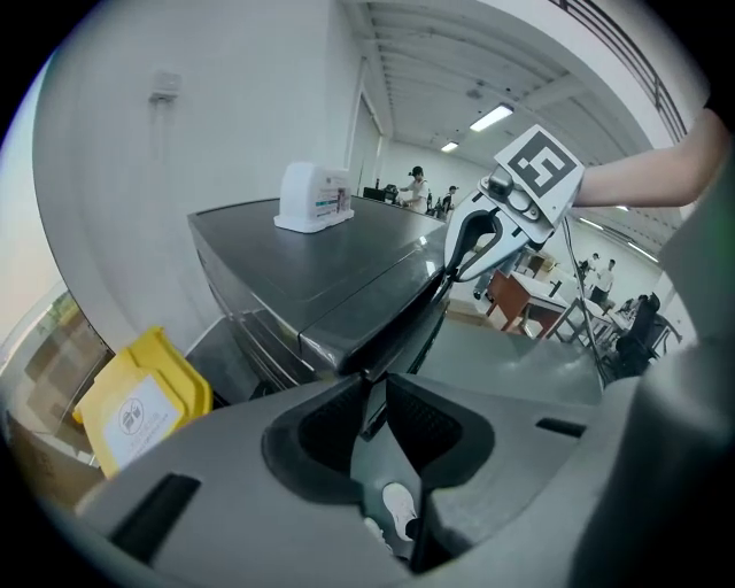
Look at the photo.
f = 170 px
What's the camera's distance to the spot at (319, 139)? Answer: 1077 mm
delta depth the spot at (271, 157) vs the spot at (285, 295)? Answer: 580 mm
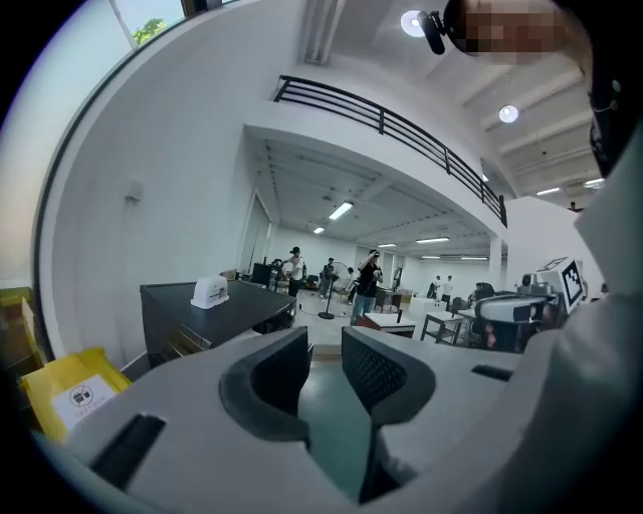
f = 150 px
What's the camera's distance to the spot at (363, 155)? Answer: 1540 mm
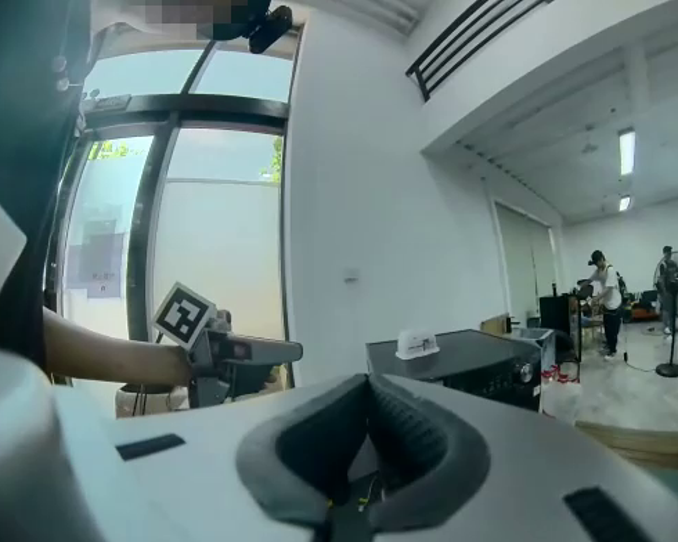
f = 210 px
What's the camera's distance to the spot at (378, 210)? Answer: 1429 mm
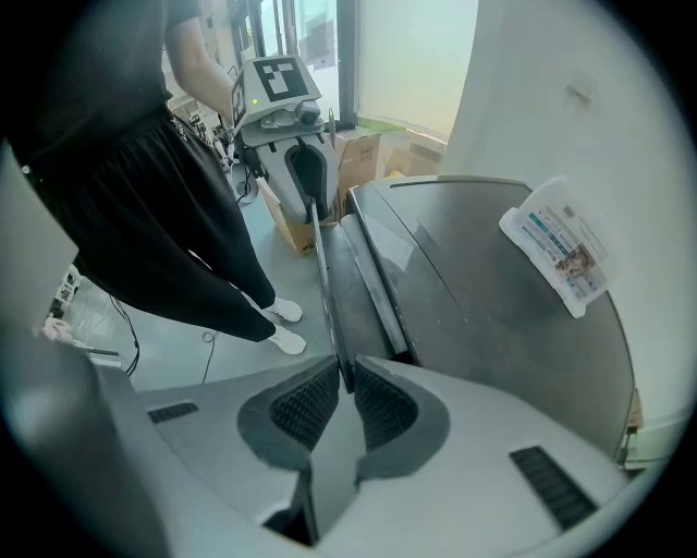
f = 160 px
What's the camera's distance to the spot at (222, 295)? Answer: 444 mm
